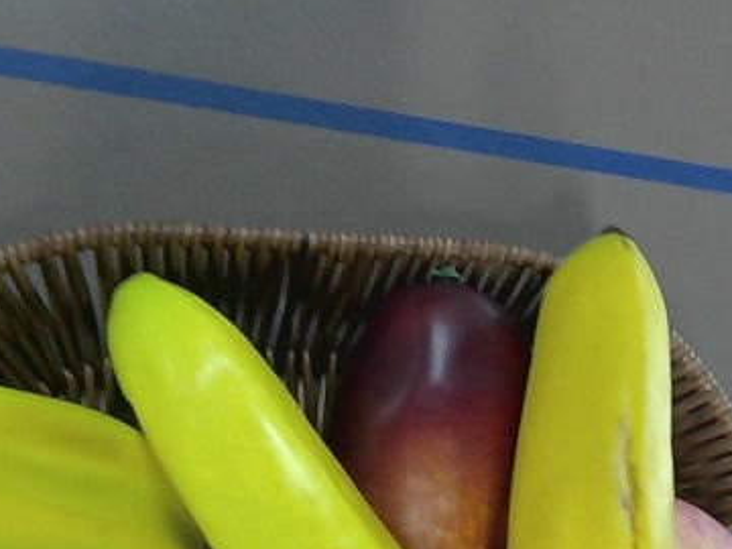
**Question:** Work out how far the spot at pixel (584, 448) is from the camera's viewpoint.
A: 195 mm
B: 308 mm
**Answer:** A

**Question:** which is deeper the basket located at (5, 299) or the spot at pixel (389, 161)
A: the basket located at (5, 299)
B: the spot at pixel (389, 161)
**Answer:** B

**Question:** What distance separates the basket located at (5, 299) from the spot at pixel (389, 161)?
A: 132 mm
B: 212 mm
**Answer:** A

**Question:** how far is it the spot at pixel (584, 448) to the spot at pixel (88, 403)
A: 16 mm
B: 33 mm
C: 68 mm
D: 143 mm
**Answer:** D

